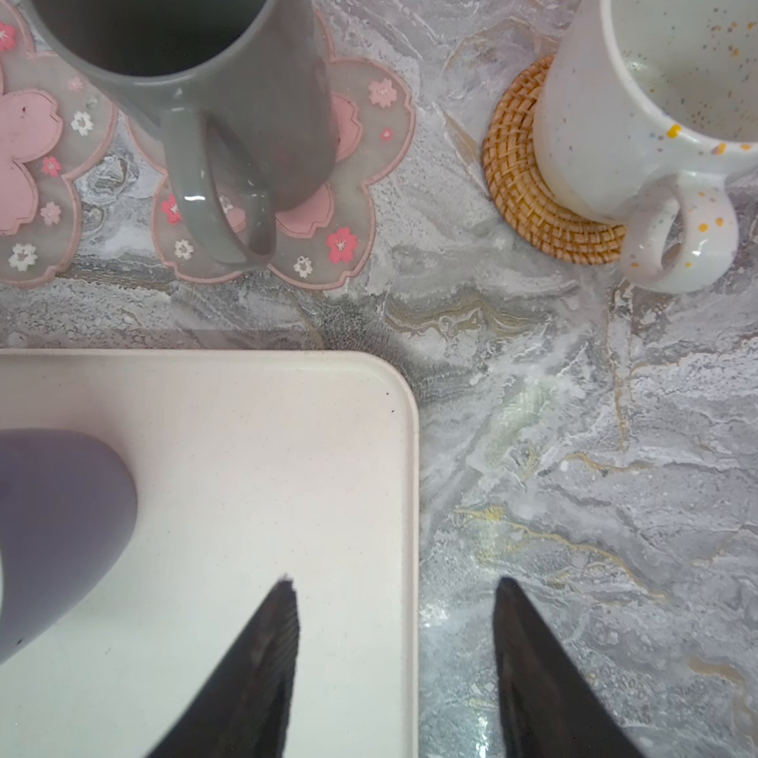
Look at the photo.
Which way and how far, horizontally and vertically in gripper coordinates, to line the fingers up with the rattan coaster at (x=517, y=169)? 2.7 inches right, 2.4 inches up
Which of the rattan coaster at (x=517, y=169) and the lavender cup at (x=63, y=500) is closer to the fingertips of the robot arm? the lavender cup
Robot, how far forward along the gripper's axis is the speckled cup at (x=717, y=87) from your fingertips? ~6.7 inches
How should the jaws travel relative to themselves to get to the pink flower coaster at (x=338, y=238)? 1.0 inches left, 1.2 inches up, 6.9 inches forward
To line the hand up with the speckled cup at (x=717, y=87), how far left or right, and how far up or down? 6.0 inches right, 3.8 inches up
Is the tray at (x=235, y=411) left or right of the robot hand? left
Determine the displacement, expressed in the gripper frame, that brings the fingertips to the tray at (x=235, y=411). 3.1 inches left, 1.8 inches down, 5.4 inches forward
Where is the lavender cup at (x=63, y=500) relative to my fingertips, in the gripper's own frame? 5.2 inches left, 1.8 inches down, 3.0 inches forward
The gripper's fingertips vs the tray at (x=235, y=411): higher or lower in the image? lower
